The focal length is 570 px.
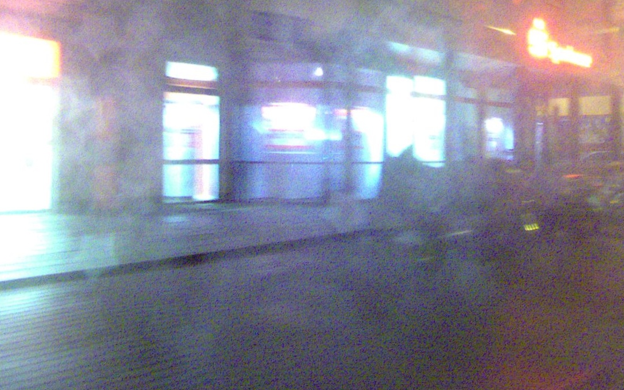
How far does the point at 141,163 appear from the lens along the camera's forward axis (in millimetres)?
10818

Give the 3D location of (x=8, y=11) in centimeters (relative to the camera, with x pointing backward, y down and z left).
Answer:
(-894, -292, 503)

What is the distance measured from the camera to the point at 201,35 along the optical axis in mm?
11539

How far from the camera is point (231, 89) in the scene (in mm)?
11989

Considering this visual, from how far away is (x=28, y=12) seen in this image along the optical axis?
9.14 meters

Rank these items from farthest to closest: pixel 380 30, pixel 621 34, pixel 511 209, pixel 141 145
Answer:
pixel 621 34, pixel 141 145, pixel 380 30, pixel 511 209

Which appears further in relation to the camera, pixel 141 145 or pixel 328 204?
pixel 328 204

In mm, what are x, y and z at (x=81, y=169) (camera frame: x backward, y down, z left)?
(-10011, -429, 4180)

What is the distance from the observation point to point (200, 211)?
1038cm

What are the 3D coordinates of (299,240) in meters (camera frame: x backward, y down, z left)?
(-7.99, 0.60, 0.18)

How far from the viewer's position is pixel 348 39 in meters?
9.70

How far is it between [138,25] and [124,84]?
1.15 meters

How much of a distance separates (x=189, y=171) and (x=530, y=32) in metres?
8.76

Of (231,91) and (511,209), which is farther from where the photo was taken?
(231,91)

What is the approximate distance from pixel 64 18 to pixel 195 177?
13.7 ft

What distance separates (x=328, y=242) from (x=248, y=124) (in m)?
4.64

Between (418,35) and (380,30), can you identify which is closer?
(380,30)

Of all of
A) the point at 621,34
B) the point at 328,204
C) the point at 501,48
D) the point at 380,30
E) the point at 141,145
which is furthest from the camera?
the point at 621,34

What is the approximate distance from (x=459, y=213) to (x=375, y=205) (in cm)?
139

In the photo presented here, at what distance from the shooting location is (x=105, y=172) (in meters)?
9.79

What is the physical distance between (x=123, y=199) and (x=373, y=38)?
562 cm

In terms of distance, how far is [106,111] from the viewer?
967 centimetres

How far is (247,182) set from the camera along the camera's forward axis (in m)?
12.1
